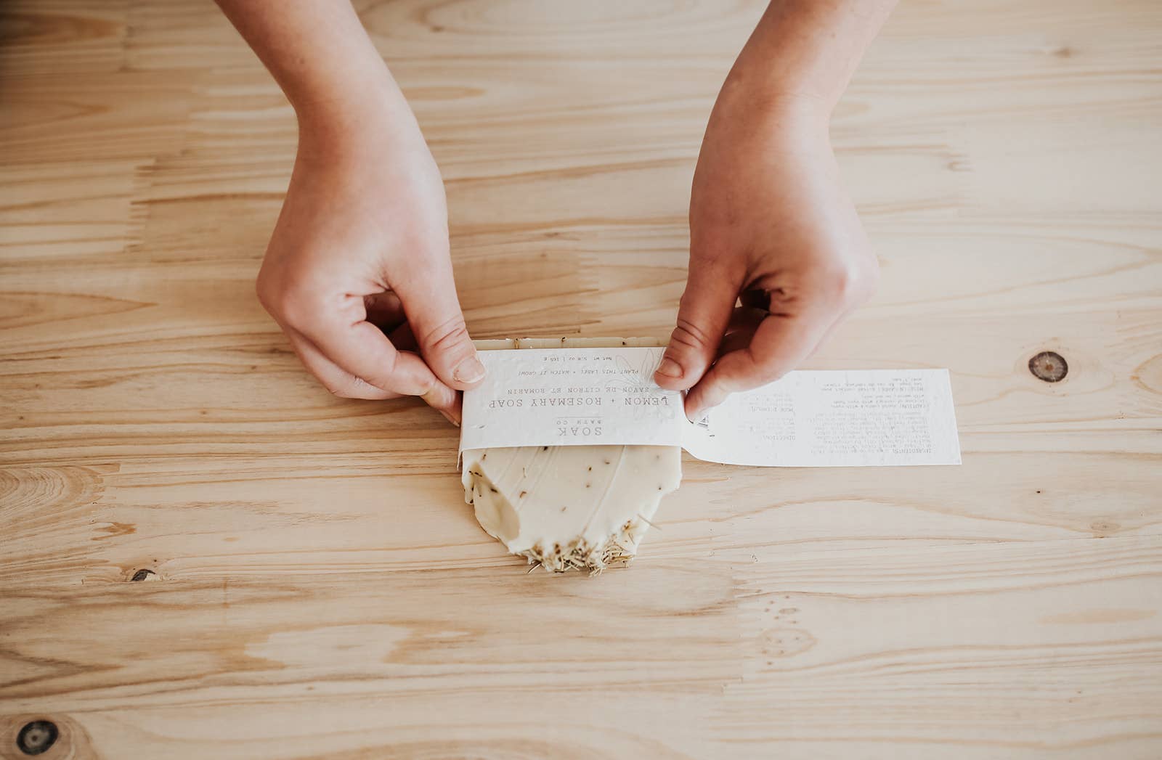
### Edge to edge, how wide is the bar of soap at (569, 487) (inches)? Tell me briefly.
Around 3.1 inches, I'd say.

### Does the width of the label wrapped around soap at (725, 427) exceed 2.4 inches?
no

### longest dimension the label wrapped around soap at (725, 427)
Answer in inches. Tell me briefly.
7.6 inches or so.

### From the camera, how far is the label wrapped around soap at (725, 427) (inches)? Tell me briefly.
Roughly 12.8 inches.

